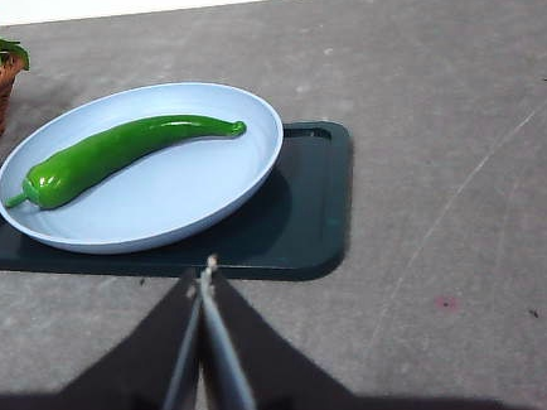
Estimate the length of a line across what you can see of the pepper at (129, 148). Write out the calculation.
Physical span ≈ 14.6 cm
Endpoints: (22, 191), (211, 117)
Apparent span = √((211 - 22)² + (191 - 117)²) = 203 px
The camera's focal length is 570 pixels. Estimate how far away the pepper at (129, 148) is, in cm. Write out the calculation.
Distance from the camera = focal length × physical span / apparent span = 570 × 14.6 / 203 = 41.0 cm
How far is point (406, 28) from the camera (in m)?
0.57
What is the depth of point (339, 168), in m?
0.37
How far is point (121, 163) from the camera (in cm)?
41.4
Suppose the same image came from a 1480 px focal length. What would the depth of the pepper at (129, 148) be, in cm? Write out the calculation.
Distance from the camera = focal length × physical span / apparent span = 1480 × 14.6 / 203 = 106.4 cm
